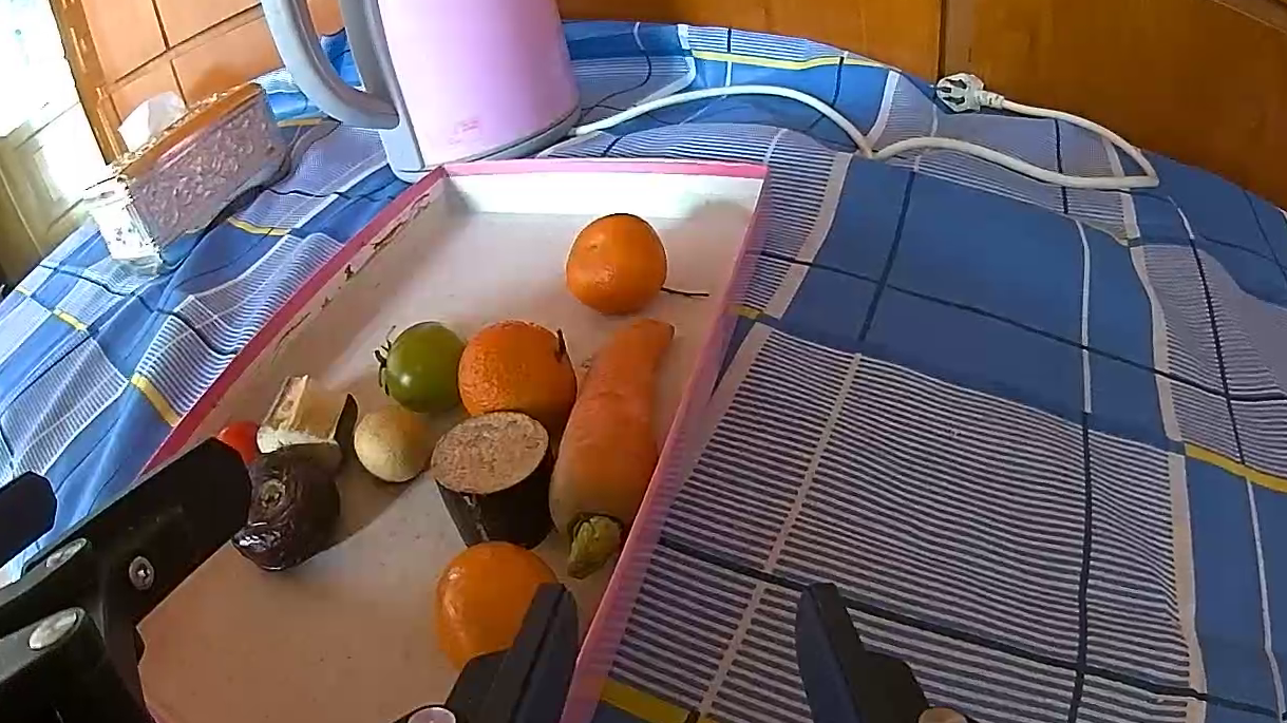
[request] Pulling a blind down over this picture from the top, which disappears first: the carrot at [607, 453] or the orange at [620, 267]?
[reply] the orange
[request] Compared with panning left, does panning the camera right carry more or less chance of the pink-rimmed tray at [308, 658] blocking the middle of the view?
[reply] less
